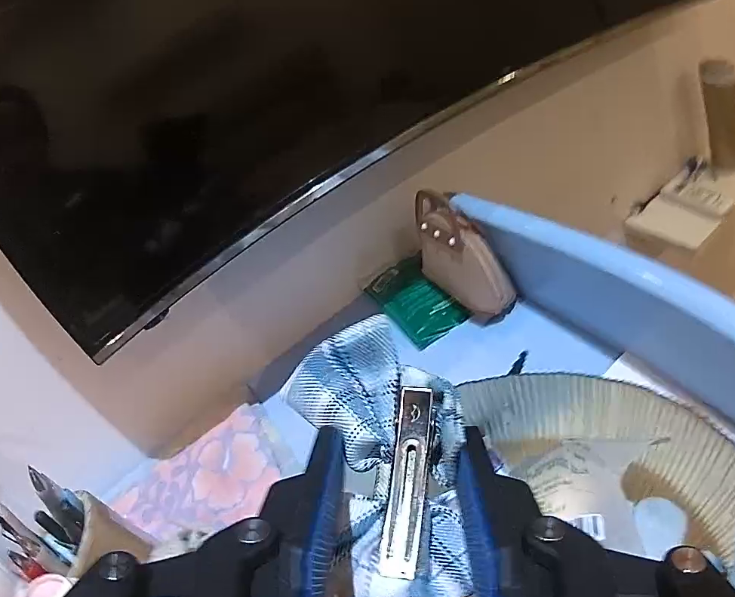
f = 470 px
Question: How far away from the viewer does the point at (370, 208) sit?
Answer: Approximately 48.5 cm.

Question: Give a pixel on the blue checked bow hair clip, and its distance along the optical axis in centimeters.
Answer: (380, 413), 12.2 cm

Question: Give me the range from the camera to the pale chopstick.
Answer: This photo doesn't show any pale chopstick.

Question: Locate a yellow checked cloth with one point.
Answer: This image doesn't seem to have a yellow checked cloth in it.

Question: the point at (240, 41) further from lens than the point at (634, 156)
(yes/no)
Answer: No.

